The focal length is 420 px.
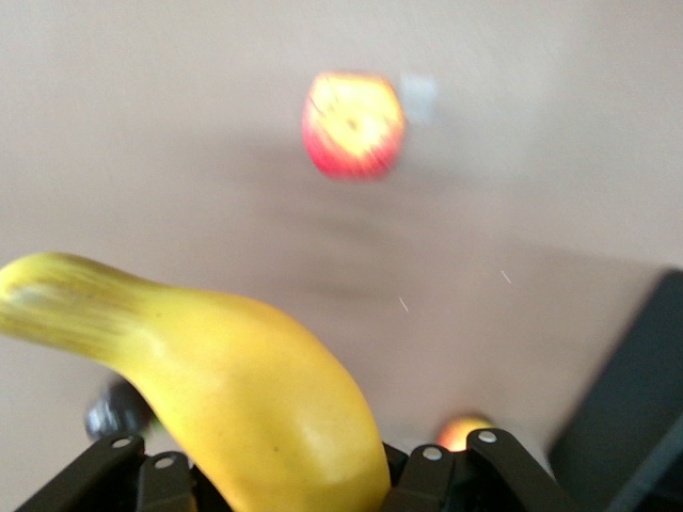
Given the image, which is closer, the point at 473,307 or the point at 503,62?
the point at 503,62

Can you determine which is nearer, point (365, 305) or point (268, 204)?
point (268, 204)

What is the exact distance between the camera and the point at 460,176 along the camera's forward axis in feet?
1.048

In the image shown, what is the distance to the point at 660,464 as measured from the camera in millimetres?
287

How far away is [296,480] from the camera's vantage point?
0.287ft

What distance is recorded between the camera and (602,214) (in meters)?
0.325

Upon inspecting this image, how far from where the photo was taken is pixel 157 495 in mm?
96

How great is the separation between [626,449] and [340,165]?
30.2 cm

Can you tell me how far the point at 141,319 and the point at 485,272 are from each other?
0.298 m

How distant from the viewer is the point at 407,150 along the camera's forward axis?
0.315 metres

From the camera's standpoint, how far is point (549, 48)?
0.286m

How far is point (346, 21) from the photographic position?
286 millimetres

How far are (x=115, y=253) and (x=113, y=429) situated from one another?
0.501ft

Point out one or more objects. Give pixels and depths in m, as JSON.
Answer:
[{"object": "banana", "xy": [245, 394], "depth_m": 0.090}]

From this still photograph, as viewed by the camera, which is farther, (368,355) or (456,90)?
(368,355)

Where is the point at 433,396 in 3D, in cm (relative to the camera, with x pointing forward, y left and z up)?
(39.3, -8.5, -12.9)

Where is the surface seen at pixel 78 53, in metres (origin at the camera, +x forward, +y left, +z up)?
(0.301, 0.196, 0.152)

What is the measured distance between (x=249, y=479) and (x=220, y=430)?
12 mm
